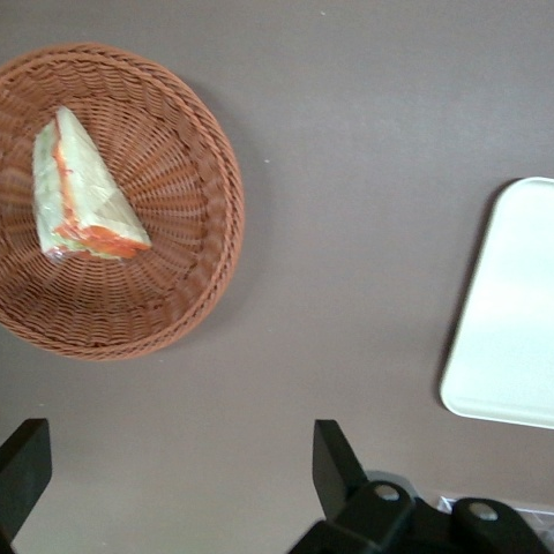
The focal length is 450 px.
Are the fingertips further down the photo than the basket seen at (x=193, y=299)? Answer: Yes.
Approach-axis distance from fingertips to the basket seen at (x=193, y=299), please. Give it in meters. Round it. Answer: Around 0.28 m to go.
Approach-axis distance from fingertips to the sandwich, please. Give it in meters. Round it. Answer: Around 0.21 m to go.
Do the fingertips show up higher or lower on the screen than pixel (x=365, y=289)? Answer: In the 2D image, the fingertips appear lower than pixel (x=365, y=289).
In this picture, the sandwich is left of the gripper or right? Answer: My answer: left.
